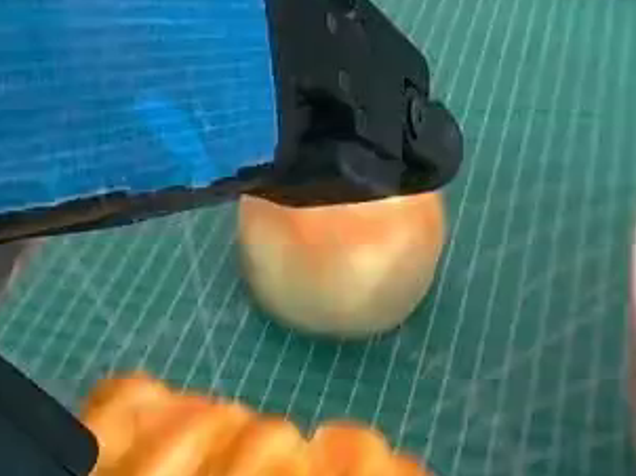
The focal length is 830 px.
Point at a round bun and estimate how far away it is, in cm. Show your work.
Location: (335, 270)
Opposite edges: (243, 268), (435, 265)
Size in the image = √((435 − 243)² + (268 − 265)²) = 192 px
Real size ≈ 6.6 cm
Depth = focal length × real size ÷ size in the image = 830 × 6.6 ÷ 192 = 28.5 cm
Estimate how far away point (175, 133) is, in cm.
7.7
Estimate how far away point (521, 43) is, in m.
0.417
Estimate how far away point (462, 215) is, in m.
0.337
